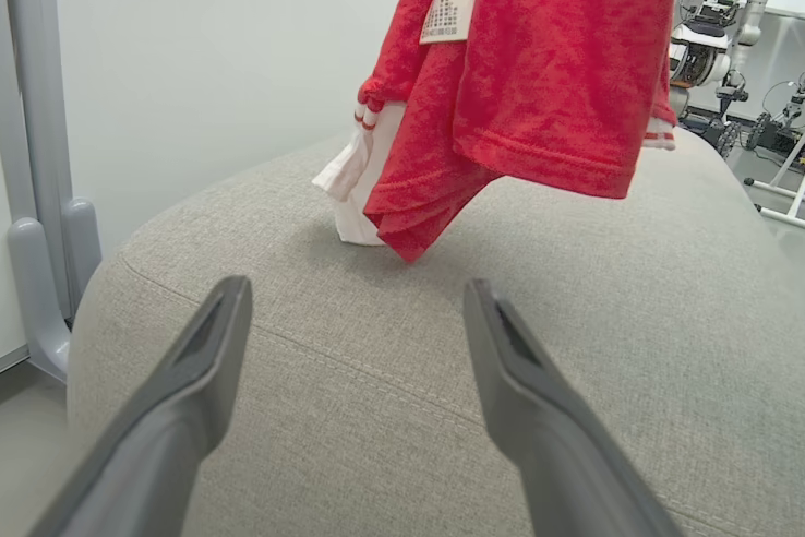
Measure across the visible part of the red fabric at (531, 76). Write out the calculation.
Actual size ≈ 14.5 cm
Endpoints: (371, 76), (667, 76)
Size in the image = 667 − 371 = 296 px
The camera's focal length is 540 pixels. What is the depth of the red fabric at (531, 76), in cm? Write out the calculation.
Depth = focal length × actual size / size in the image = 540 × 14.5 / 296 = 26.5 cm
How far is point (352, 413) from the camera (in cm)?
29.2
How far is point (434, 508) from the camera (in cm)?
27.3
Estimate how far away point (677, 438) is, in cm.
26.5
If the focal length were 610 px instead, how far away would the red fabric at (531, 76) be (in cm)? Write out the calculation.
Depth = focal length × actual size / size in the image = 610 × 14.5 / 296 = 29.9 cm
